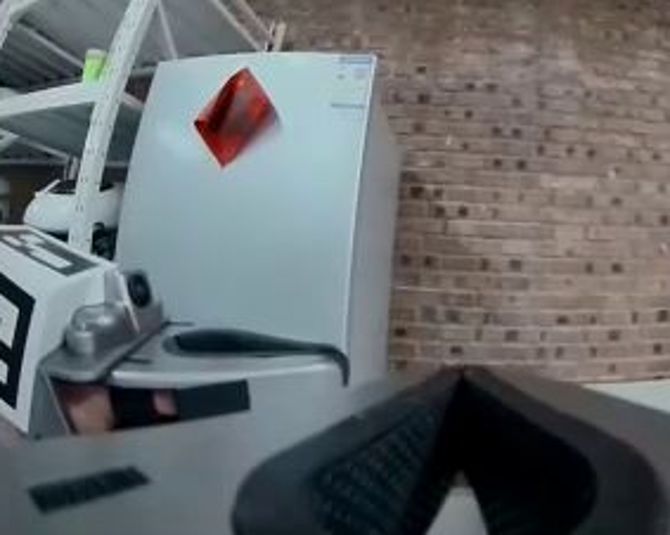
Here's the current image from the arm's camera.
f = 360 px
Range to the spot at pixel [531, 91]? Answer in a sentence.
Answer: The distance between the camera and the spot at pixel [531, 91] comes out to 104.4 cm.
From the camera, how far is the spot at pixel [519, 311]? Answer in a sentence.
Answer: In camera coordinates, the spot at pixel [519, 311] has a depth of 108.3 cm.
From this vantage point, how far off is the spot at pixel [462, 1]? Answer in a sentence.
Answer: The spot at pixel [462, 1] is at a depth of 112.3 cm.
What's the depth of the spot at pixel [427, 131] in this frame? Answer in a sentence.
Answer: The z-distance from the camera to the spot at pixel [427, 131] is 117.4 cm.
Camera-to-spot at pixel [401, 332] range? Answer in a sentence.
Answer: The distance between the lens and the spot at pixel [401, 332] is 121.1 cm.
